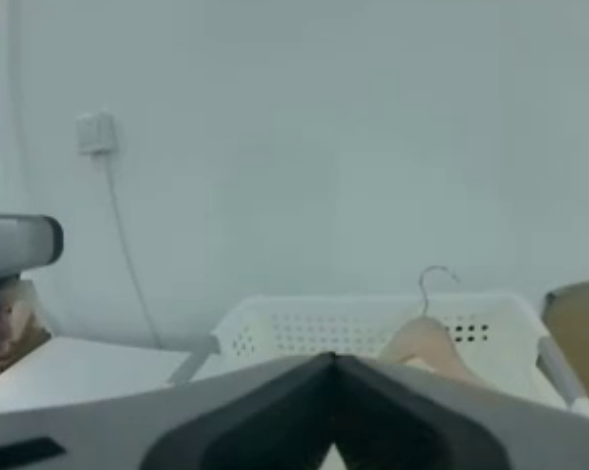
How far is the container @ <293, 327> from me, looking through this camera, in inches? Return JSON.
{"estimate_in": 16.7}
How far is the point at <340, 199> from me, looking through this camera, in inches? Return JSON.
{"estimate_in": 25.1}
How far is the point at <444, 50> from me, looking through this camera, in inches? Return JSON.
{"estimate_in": 19.8}
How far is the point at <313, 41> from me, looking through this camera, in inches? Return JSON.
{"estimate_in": 21.1}
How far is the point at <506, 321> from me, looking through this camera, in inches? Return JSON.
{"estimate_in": 12.3}
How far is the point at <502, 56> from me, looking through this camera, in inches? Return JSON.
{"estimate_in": 19.2}
